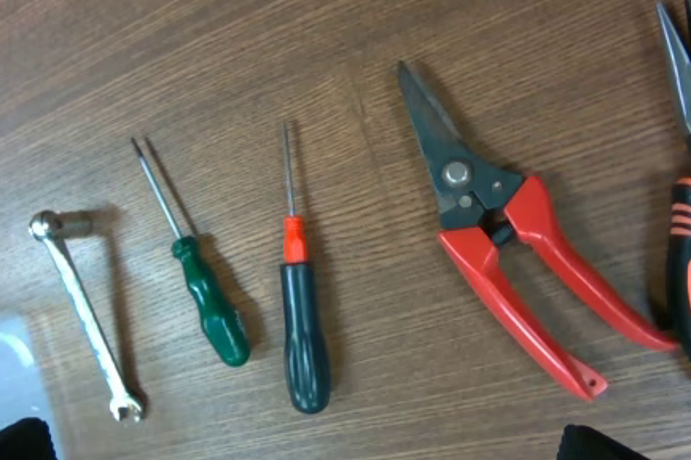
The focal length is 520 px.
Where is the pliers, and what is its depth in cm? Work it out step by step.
Location: (494, 204)
Opposite edges: (458, 269), (548, 195)
Size in pixels = sqrt((548 - 458)**2 + (269 - 195)**2) = 117 px
True size ~ 5.0 cm
Distance from the camera = focal length * true size / size in pixels = 520 * 5.0 / 117 = 22.2 cm
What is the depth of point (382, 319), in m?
0.260
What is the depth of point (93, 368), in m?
0.308
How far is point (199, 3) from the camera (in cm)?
27.9
